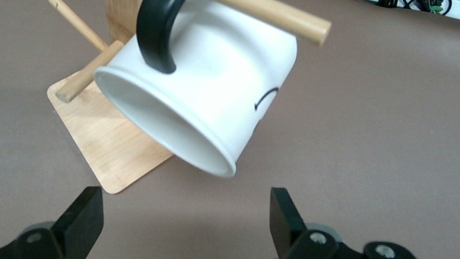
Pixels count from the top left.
[request] Work out how much the end effector should move sideways and vertically to point at the cup seen at (x=212, y=92).
[reply] Jog 1.4 centimetres to the right and 6.1 centimetres up.
